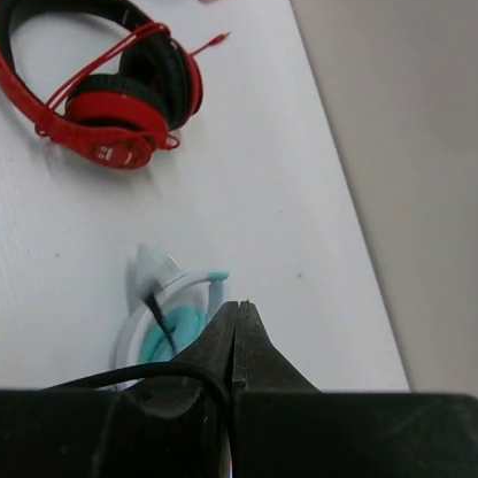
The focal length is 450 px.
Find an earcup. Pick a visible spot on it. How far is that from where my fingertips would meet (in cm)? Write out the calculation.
Where the fingertips would meet: pixel (238, 313), depth ≈ 14.9 cm
Earcup: pixel (155, 62), depth ≈ 39.7 cm
Forward = object depth - fingertip depth = 39.7 - 14.9 = 24.8 cm
Right of the fingertips ≈ -8.3 cm
Down from the fingertips ≈ -18.9 cm
Distance = √(forward² + right² + down²) = √(24.8² + (-8.3)² + (-18.9)²) = 32.3 cm
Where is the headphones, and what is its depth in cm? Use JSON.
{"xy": [122, 115], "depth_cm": 36.0}
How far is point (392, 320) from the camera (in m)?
0.635
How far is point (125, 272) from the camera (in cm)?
41.4
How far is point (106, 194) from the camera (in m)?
0.420
